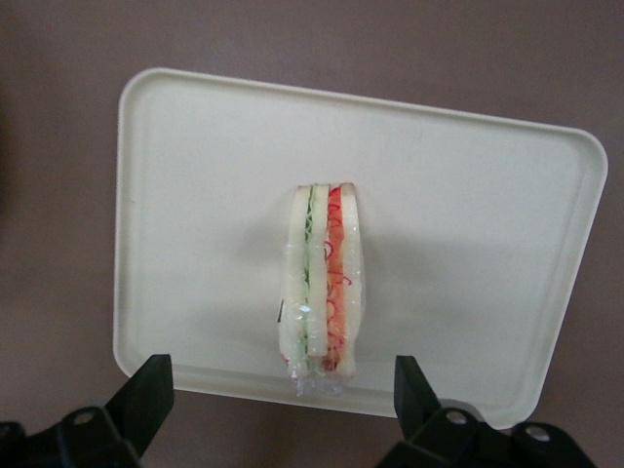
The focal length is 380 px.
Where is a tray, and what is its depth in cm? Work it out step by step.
Location: (478, 204)
Endpoints: (117, 220), (571, 286)
Apparent size = √((571 - 117)² + (286 - 220)²) = 459 px
Actual size ≈ 38.2 cm
Distance from the camera = focal length × actual size / apparent size = 380 × 38.2 / 459 = 31.6 cm
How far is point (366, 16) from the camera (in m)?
0.28
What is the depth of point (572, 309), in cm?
32.3
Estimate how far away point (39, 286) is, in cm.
32.7
